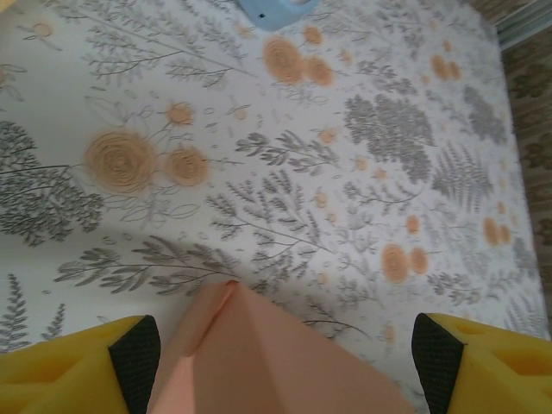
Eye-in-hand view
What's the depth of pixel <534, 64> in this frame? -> 0.624 m
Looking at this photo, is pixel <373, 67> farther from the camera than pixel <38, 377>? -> Yes
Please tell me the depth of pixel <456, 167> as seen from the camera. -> 0.439 m
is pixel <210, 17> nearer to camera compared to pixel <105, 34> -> No
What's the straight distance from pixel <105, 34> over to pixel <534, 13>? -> 0.743 m
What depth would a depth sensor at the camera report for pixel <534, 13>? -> 0.612 m
